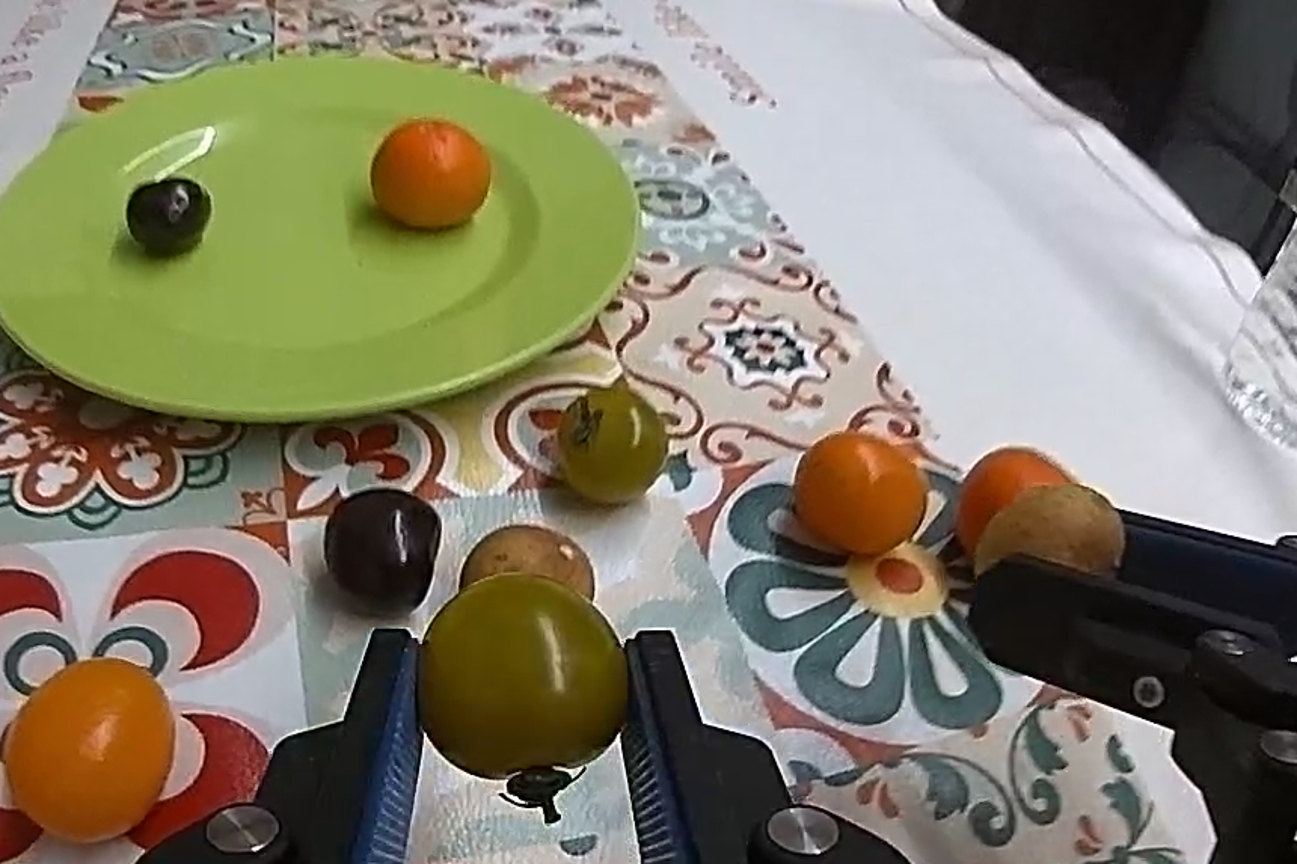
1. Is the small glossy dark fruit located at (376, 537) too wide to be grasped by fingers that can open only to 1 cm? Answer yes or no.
Yes.
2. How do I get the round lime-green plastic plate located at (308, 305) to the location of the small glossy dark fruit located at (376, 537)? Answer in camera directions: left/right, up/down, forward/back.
Right by 3.3 cm, down by 6.0 cm and back by 7.8 cm.
